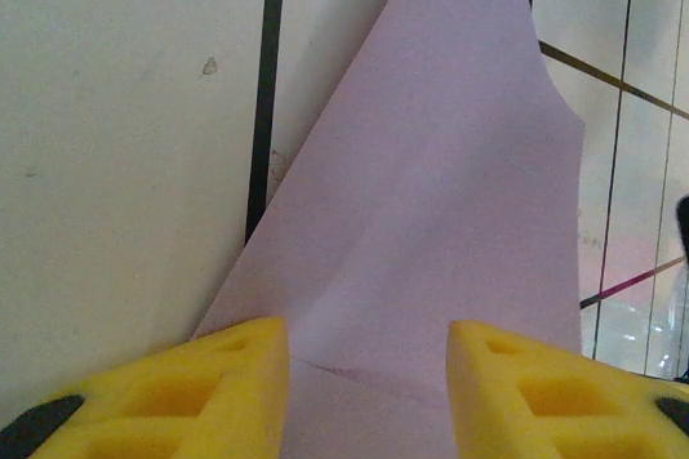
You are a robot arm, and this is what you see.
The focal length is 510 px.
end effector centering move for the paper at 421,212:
right: 1.4 cm, then up: 0.3 cm
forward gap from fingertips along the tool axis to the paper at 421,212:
4.0 cm
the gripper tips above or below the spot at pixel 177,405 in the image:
above
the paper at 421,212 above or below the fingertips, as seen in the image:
above
